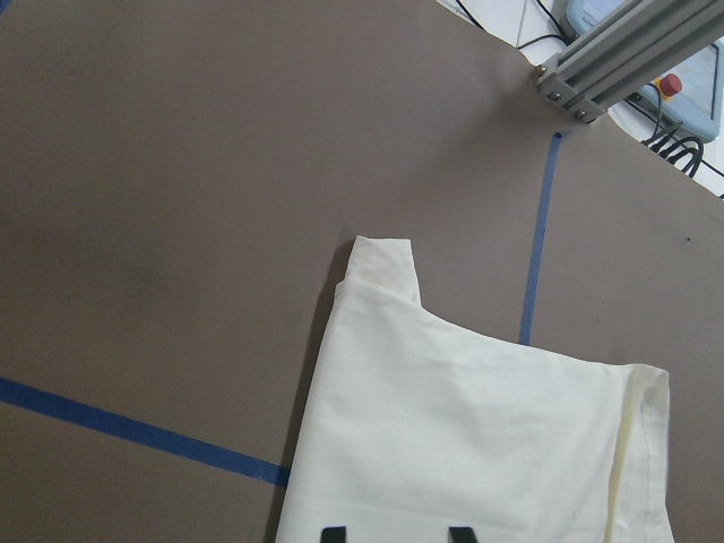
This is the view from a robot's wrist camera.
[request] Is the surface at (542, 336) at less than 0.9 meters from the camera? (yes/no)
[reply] Yes
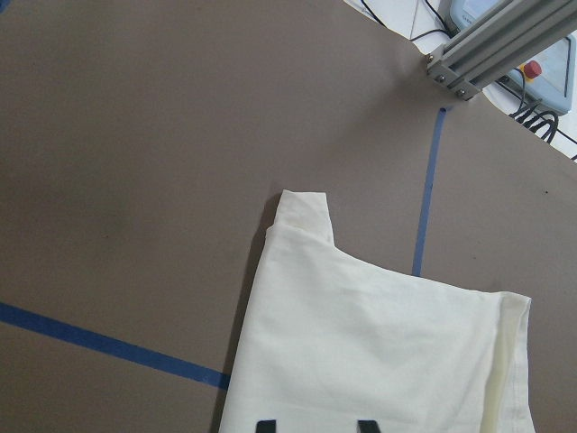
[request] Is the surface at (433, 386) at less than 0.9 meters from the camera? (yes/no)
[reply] Yes
